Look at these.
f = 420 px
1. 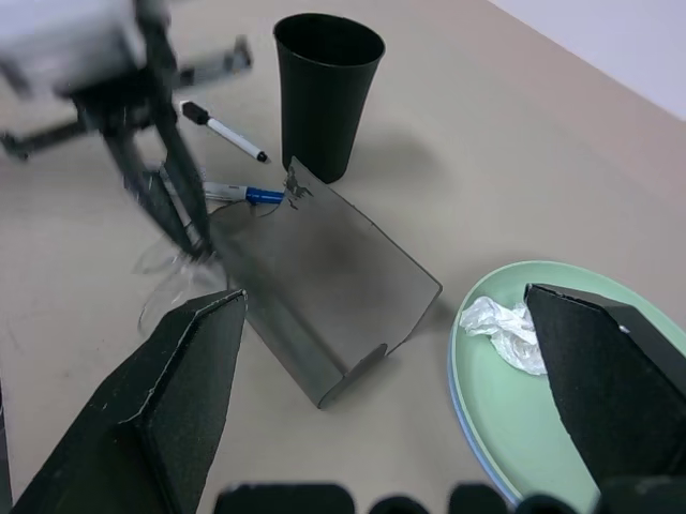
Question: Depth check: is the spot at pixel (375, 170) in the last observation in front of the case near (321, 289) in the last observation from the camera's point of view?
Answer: no

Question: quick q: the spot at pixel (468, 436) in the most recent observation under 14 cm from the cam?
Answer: no

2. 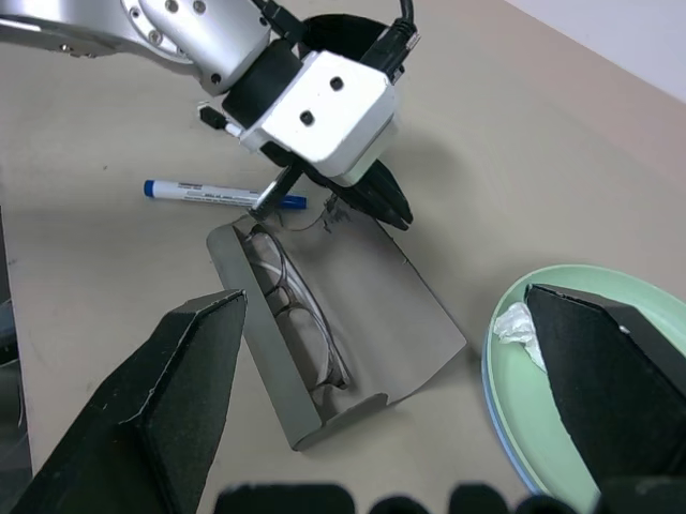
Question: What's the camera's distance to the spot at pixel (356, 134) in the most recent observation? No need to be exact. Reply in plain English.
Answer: It's 17 cm away.

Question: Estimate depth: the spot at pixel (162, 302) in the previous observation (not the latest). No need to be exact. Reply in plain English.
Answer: Depth: 28 cm.

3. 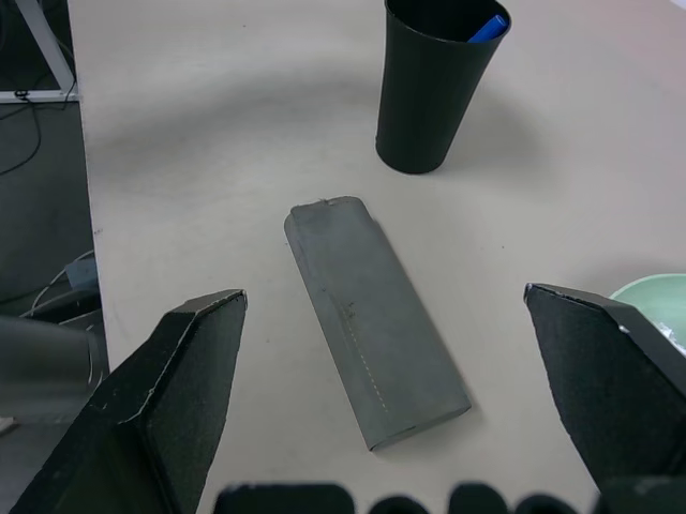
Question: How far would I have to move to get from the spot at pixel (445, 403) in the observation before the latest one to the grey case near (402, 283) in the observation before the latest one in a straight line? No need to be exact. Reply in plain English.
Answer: Just about 8 cm.

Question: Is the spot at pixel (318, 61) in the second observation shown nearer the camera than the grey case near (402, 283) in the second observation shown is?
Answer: yes

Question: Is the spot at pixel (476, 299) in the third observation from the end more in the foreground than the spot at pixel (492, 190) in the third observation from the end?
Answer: yes

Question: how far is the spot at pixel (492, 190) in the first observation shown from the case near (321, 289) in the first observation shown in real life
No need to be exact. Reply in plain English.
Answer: Around 21 cm.

